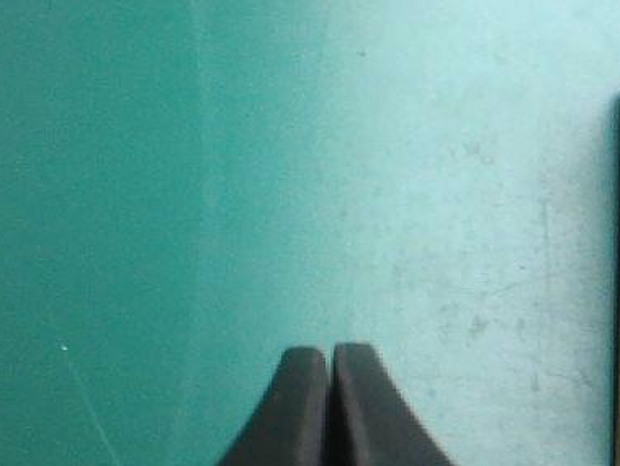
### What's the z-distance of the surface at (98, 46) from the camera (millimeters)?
approximately 353 mm

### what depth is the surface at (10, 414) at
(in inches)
approximately 12 in

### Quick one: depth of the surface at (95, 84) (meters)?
approximately 0.35 m

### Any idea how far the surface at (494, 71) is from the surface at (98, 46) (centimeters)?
approximately 17 cm

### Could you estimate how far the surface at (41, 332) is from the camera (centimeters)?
approximately 32 cm

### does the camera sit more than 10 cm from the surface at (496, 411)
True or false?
true

